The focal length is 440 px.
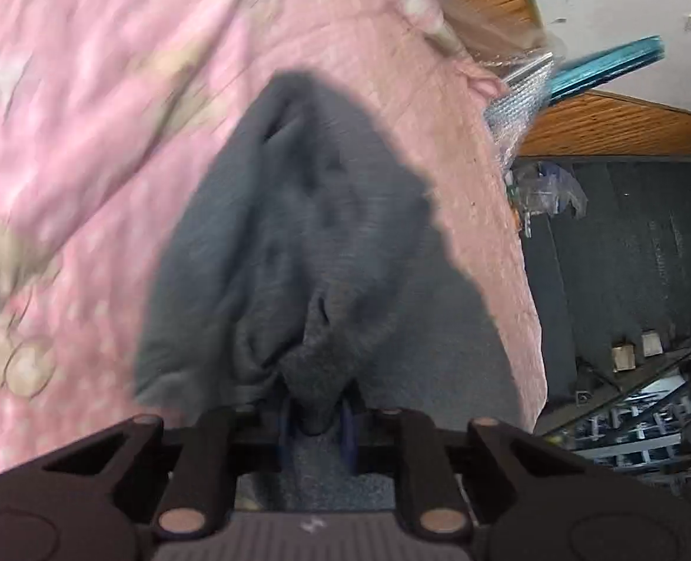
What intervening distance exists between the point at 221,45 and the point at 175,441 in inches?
9.91

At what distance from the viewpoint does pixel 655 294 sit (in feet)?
6.232

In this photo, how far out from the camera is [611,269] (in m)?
1.850

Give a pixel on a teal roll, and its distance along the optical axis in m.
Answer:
(606,67), 0.890 m

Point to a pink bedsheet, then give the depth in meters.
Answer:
[17,126], 0.130 meters

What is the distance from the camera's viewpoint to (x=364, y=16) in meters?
0.503

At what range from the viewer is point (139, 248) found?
0.527 ft

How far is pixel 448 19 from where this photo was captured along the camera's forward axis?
73.4 centimetres

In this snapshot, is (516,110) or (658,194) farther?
(658,194)

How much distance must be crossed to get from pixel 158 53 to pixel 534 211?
1758 millimetres

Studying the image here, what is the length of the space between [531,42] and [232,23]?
852 mm

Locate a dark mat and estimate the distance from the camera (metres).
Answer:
(665, 244), 1.911 metres

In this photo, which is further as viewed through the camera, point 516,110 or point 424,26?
point 516,110

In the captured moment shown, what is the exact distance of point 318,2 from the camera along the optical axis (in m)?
0.399

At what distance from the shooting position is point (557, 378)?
1.773 metres

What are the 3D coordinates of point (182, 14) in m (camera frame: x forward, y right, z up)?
(0.223, -0.098, 0.167)

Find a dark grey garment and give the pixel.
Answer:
[312,244]

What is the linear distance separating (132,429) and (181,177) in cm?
13.7

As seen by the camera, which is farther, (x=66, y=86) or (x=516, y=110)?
(x=516, y=110)

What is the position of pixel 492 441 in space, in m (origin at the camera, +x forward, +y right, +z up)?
(0.085, 0.031, -0.034)

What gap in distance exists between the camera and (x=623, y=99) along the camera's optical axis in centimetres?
118.9
